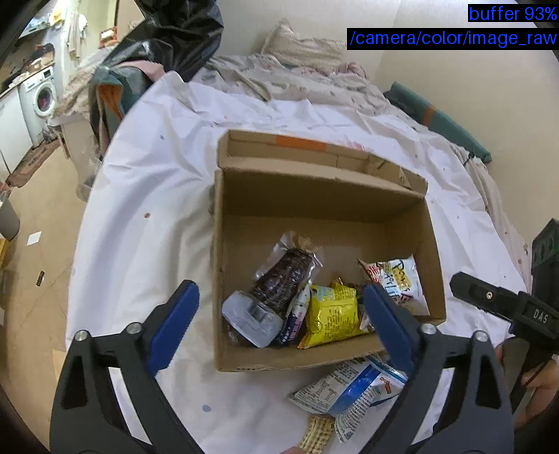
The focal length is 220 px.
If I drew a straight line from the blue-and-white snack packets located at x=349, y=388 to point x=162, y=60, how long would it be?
765 millimeters.
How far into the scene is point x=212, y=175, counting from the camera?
392 millimeters.
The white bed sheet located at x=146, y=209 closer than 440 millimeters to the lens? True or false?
True.
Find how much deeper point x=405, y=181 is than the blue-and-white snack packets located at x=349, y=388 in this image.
143 millimeters.
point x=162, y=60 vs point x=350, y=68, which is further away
Point x=350, y=68.
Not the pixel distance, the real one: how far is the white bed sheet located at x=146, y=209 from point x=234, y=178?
191 millimeters.
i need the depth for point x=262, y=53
1102 millimeters.
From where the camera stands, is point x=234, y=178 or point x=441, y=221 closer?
Point x=234, y=178.
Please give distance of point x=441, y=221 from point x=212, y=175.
537 millimeters.
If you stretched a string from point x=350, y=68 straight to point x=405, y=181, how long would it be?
1336 millimeters.
